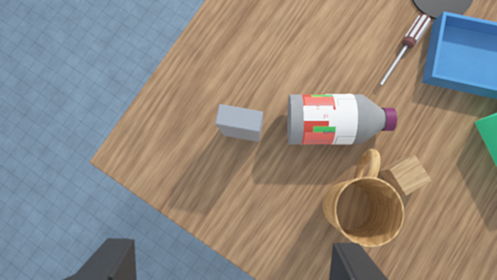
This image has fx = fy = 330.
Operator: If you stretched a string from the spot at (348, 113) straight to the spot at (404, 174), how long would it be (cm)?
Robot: 10.6
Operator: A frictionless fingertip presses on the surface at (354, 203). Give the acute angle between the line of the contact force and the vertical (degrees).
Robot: 0
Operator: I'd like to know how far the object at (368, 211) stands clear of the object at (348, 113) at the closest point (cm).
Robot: 1.2
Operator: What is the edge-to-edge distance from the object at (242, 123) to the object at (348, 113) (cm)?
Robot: 3.4
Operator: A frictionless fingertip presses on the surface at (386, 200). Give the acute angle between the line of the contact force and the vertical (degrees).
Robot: 87
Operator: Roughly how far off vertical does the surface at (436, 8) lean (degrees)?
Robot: 90
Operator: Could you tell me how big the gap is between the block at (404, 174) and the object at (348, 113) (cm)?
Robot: 3.8
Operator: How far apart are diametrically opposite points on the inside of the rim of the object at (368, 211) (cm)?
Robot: 6.9
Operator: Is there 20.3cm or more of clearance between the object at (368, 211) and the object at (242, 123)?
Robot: No
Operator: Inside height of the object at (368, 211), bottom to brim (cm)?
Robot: 9.1
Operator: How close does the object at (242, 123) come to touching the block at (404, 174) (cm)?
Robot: 16.6
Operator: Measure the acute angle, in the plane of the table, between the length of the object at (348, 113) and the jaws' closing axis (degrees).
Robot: 1
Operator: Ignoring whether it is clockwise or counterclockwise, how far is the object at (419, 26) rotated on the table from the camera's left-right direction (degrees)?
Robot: 55
